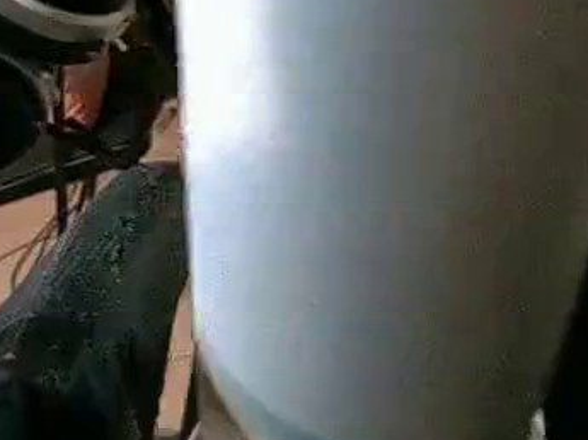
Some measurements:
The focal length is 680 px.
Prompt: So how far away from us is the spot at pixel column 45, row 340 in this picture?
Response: 0.066 m

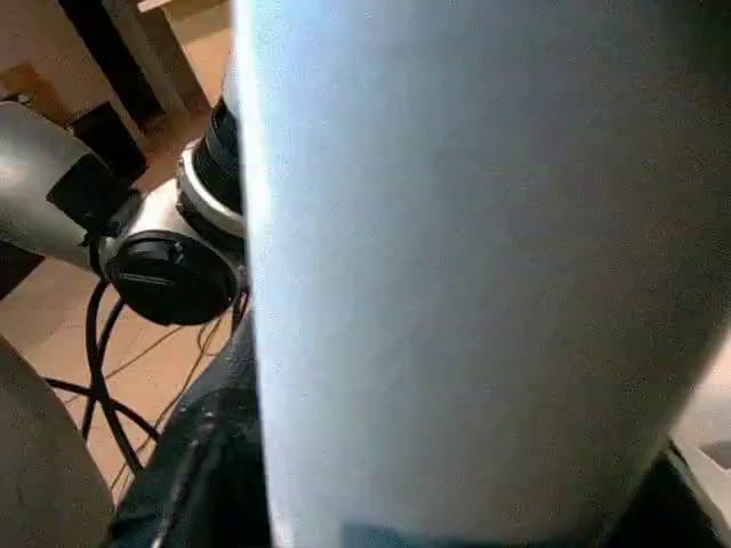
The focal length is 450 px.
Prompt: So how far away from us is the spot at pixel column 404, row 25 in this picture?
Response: 0.038 m

